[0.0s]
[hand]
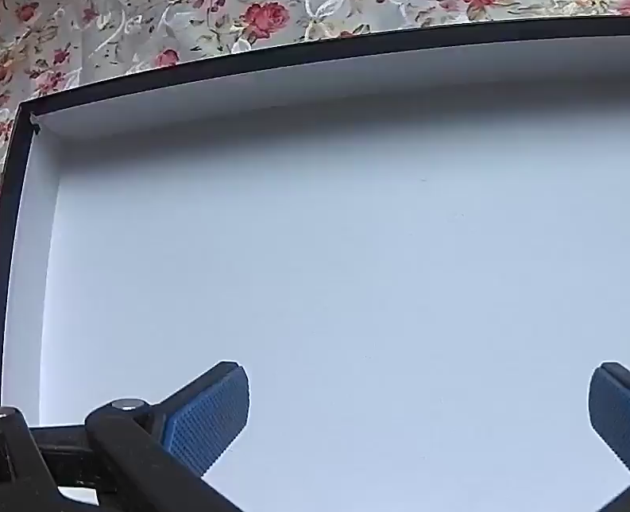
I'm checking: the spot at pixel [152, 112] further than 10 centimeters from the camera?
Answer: yes
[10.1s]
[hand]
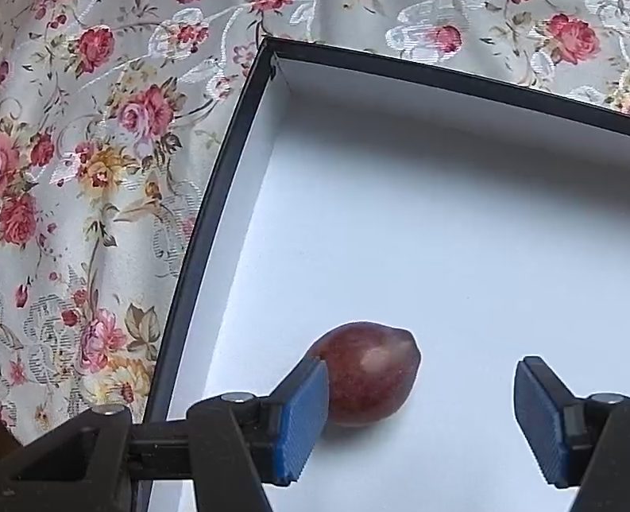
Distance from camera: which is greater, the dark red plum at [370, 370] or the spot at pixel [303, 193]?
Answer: That would be the spot at pixel [303, 193].
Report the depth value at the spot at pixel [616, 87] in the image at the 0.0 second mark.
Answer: 22.4 centimeters, roughly.
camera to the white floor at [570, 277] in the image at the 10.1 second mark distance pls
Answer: The white floor at [570, 277] in the image at the 10.1 second mark sits about 20.1 centimeters away.
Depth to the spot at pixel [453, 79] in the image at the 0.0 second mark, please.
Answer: About 23.7 centimeters from the camera.
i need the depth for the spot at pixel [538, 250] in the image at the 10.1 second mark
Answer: Estimated at 20.5 centimeters.
